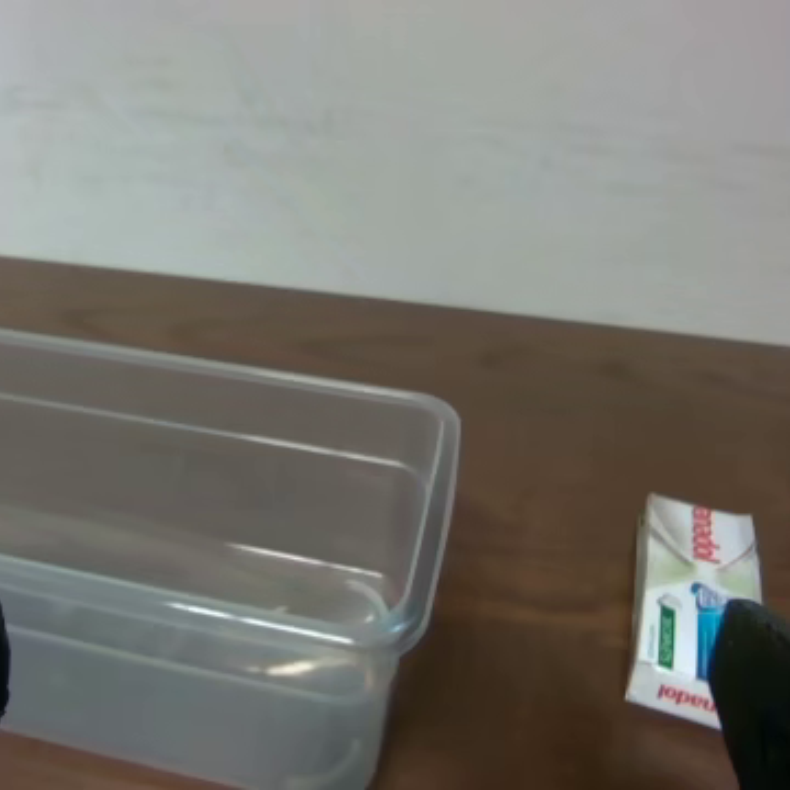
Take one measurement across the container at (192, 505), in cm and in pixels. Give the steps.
Actual size ≈ 15.9 cm
Edge pixels: (10, 729), (71, 341)
Size in pixels = √((71 - 10)² + (729 - 341)²) = 393 px
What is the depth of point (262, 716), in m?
0.218
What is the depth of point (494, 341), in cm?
56.8
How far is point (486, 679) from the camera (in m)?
0.293
